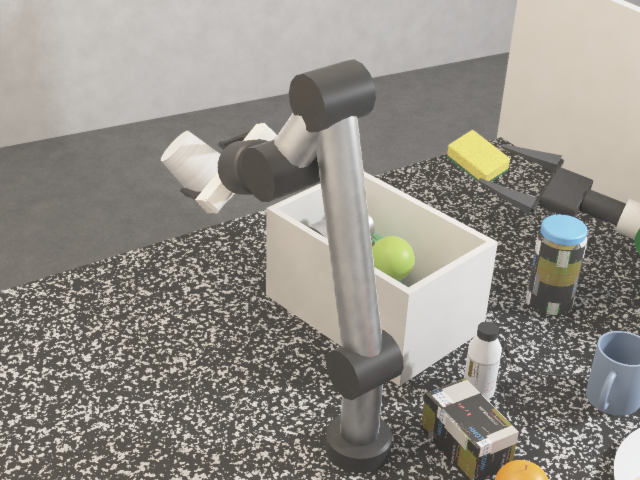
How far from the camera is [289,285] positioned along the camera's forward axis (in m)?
1.599

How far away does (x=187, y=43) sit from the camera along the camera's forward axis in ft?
11.363

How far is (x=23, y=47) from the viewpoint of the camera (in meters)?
3.202

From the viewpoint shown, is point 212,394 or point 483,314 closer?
point 212,394

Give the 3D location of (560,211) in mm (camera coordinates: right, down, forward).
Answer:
(402, -48, 1669)

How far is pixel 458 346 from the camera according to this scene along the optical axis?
1564 mm

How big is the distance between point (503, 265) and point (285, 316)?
0.411 m

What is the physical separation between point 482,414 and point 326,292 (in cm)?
32.2

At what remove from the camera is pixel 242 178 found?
126.1 cm

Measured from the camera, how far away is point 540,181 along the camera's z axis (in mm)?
2007

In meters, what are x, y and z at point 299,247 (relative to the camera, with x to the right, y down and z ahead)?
(-0.032, 0.012, 1.540)

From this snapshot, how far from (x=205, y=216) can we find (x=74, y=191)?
0.438 meters

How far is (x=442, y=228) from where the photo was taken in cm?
156.8

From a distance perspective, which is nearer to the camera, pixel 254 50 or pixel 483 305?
pixel 483 305

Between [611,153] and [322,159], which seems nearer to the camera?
[322,159]

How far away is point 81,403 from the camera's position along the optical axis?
4.692 feet

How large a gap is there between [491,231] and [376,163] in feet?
4.973

